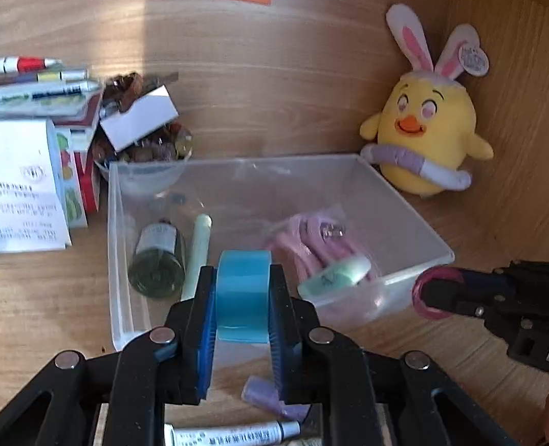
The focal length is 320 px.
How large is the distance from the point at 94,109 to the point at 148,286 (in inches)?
6.45

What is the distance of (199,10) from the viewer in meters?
0.279

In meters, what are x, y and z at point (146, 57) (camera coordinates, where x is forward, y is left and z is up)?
(0.291, 0.139, 0.182)

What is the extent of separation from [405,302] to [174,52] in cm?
35.3

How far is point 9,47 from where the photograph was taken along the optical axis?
204 millimetres

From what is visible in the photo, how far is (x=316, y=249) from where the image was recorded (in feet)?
0.925

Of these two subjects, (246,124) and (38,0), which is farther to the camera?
(246,124)

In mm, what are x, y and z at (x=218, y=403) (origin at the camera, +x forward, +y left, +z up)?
(187, 35, -124)

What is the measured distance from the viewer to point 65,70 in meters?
0.233

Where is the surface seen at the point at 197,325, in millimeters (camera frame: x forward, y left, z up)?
(88, 22, -31)

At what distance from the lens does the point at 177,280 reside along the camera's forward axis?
211 millimetres

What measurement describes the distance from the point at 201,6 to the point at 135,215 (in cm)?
23.7

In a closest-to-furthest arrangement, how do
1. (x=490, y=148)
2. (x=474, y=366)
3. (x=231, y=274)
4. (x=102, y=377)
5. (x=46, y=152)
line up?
1. (x=102, y=377)
2. (x=231, y=274)
3. (x=46, y=152)
4. (x=474, y=366)
5. (x=490, y=148)

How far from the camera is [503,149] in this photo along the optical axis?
366mm

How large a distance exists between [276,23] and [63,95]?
10.12 inches

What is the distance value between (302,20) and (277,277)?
1.142ft

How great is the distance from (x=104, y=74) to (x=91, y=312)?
0.251 metres

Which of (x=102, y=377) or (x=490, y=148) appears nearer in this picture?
(x=102, y=377)

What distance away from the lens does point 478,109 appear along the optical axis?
0.389 m

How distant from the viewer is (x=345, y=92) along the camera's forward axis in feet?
1.410

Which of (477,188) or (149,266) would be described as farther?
(477,188)

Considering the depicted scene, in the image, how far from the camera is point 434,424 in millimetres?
51

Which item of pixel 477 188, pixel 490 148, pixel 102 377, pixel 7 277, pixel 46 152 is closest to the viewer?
pixel 102 377
